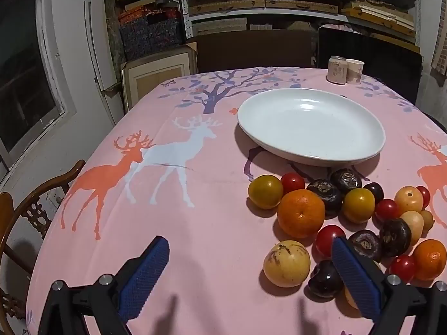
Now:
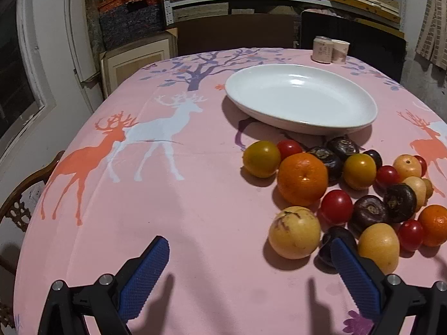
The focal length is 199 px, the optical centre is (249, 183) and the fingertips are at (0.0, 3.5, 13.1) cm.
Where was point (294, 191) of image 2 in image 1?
[291, 225]
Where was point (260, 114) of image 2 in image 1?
[268, 146]
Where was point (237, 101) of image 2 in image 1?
[247, 132]
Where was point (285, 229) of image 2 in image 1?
[276, 262]
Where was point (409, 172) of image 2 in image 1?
[409, 205]
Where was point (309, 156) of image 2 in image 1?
[308, 193]
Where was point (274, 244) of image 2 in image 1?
[267, 274]
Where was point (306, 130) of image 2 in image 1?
[312, 162]
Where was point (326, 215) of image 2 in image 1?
[319, 248]
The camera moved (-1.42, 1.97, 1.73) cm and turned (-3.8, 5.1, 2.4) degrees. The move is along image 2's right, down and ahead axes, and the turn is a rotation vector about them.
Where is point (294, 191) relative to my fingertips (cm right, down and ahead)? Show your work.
In image 1: (291, 225)
Lens distortion: small
With the camera's turn undone = (291, 225) rotated by (3.8, -5.1, -2.4) degrees = (274, 209)
Parallax in x = 274 − 294 = -20 px
Pixels from centre = 274 − 249 = 25 px
Depth = (focal length × move right − pixels from centre × move ahead) ÷ parallax = (199 × (-1.42) − 25 × 1.73) ÷ (-20) = (-282.58 − 43.25) ÷ (-20) = -325.83 ÷ (-20) = 16.3 cm
Right of the camera = (x − centre x) × depth ÷ focal length = (294 − 249) × 16.3 ÷ 199 = 3.7 cm
Down from the camera = (y − centre y) × depth ÷ focal length = (191 − 183) × 16.3 ÷ 199 = 0.7 cm
Offset = (right, down, depth) − fingertips = (3.7, 0.7, 16.3) − (0.0, 3.5, 13.1) = (3.7, -2.8, 3.2) cm
Between the fingers? no
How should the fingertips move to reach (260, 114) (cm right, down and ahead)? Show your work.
In image 1: (268, 146)
Lens distortion: too large to triangulate
Depth by eye ≈ 23.3 cm
Right of the camera ≈ 1.3 cm
Down from the camera ≈ -8.4 cm
Offset = (right, down, depth) − fingertips = (1.3, -8.4, 23.3) − (0.0, 3.5, 13.1) = (1.3, -11.9, 10.2) cm
Between the fingers? no
